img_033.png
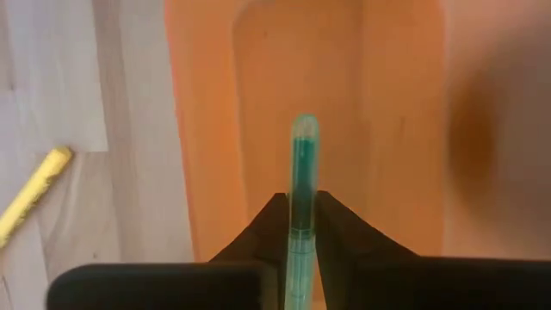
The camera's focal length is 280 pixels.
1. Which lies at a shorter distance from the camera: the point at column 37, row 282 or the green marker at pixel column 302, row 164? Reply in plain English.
Looking at the point at column 37, row 282 and the green marker at pixel column 302, row 164, what sits nearer the lens is the green marker at pixel column 302, row 164.
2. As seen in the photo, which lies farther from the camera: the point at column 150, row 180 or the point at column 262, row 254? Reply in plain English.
Given the point at column 150, row 180 and the point at column 262, row 254, the farther one from the lens is the point at column 150, row 180.
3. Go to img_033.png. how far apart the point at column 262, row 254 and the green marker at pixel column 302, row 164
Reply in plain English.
The point at column 262, row 254 and the green marker at pixel column 302, row 164 sit about 1.7 inches from each other.
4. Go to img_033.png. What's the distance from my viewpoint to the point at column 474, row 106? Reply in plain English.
The photo places the point at column 474, row 106 at a depth of 5.7 inches.
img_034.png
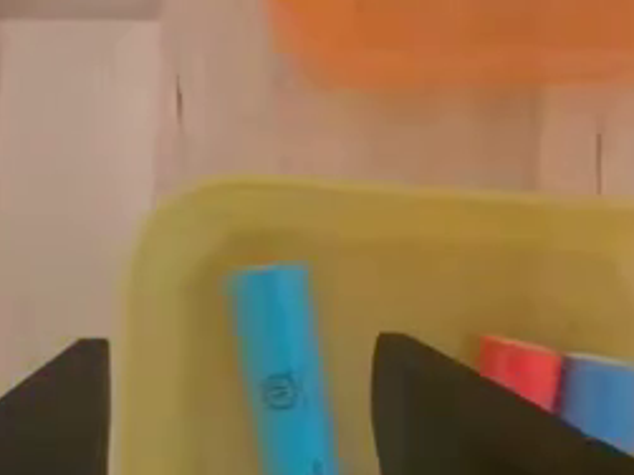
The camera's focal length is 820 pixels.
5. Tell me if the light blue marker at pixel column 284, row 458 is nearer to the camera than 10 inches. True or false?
True
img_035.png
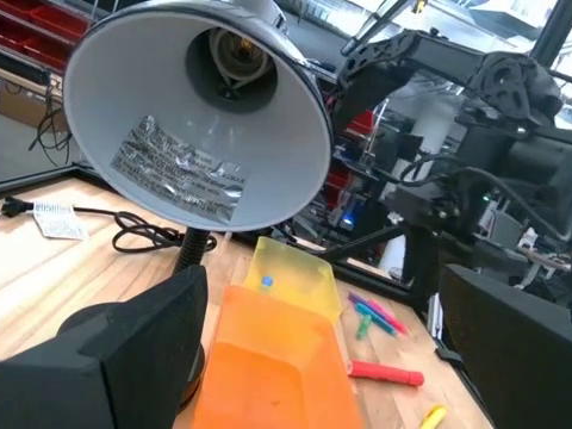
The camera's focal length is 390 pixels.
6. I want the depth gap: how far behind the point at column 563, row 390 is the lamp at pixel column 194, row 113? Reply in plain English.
In this image, the lamp at pixel column 194, row 113 is behind the point at column 563, row 390 by roughly 7.7 inches.
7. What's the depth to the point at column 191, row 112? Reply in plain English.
The camera's distance to the point at column 191, row 112 comes out to 10.2 inches.
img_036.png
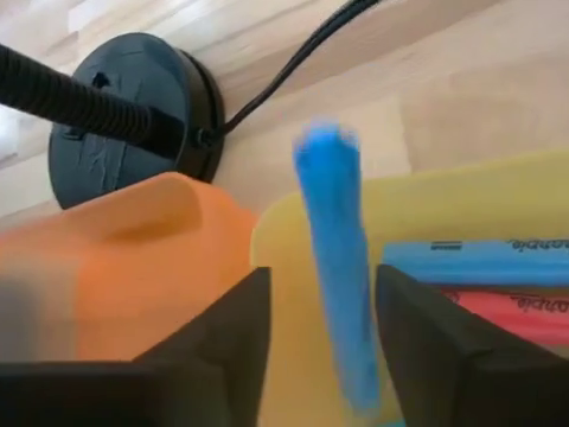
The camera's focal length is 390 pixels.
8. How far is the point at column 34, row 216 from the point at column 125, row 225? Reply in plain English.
distance from the point at column 34, row 216 to the point at column 125, row 225 is roughly 5.5 inches
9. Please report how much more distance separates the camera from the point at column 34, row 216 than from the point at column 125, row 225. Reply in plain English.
Relative to the camera, the point at column 34, row 216 is deeper than the point at column 125, row 225 by 3.4 inches.
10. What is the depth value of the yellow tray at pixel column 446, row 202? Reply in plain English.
The yellow tray at pixel column 446, row 202 has a depth from the camera of 6.6 inches.
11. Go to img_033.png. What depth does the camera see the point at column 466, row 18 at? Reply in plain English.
The scene depth at the point at column 466, row 18 is 5.4 inches.
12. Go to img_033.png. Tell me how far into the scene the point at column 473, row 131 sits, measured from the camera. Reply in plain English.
In camera coordinates, the point at column 473, row 131 has a depth of 5.7 inches.
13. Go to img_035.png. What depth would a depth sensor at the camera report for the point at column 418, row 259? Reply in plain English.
The scene depth at the point at column 418, row 259 is 18.7 inches.
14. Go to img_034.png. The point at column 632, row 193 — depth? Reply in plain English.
The camera is separated from the point at column 632, row 193 by 8.3 inches.
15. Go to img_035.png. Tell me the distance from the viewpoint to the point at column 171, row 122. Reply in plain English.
The photo places the point at column 171, row 122 at a depth of 9.9 inches.
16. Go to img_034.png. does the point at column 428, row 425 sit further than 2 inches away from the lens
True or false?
True
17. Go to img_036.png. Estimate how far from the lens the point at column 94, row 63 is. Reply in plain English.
The distance from the camera to the point at column 94, row 63 is 9.8 inches.
